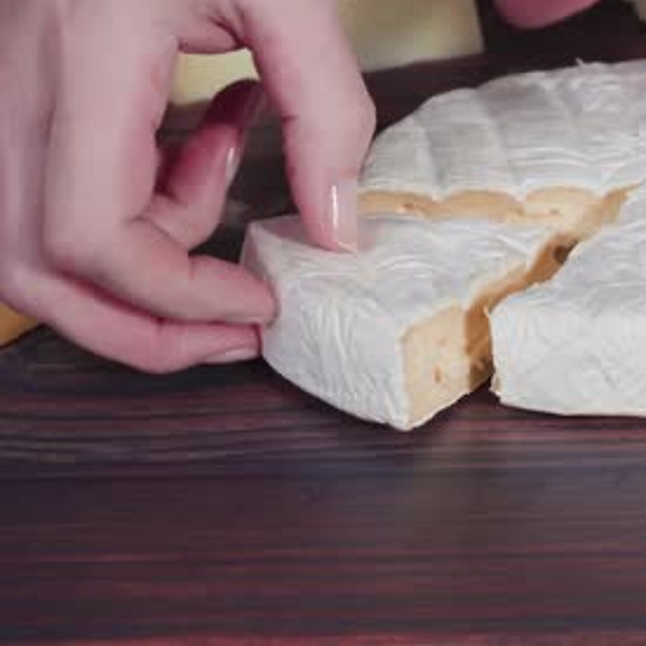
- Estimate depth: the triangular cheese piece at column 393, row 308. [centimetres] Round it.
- 71 cm
